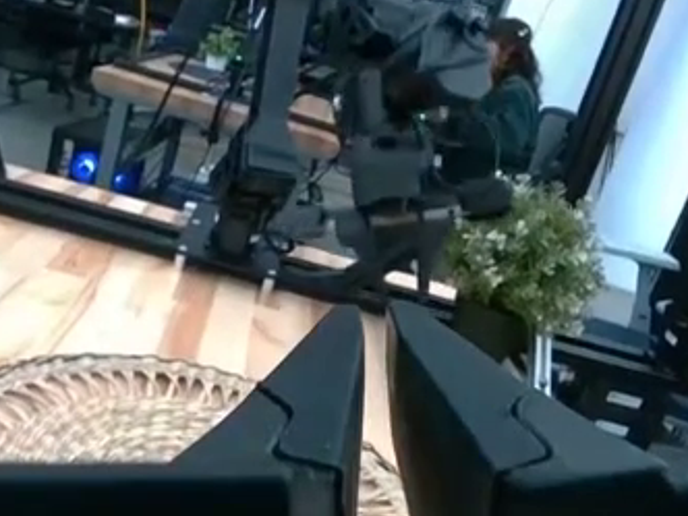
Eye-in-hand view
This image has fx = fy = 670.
Distance from camera: which is greater, the mat near (67, 411) or pixel (249, 239)? Answer in a sentence. Depth comparison of the mat near (67, 411) and pixel (249, 239): the farther is pixel (249, 239).
Distance of pixel (44, 119) from the lens? Answer in a sentence. Seen from the camera, pixel (44, 119) lies at a depth of 405.5 cm.
So how far away from us is pixel (50, 214) in this picture? Answer in a sentence. Pixel (50, 214) sits 78.9 cm from the camera.
Out of pixel (392, 158) and pixel (340, 313), which one is the farther away? Answer in a sentence. Comparing how far pixel (392, 158) and pixel (340, 313) are from the camera, the farther is pixel (392, 158).
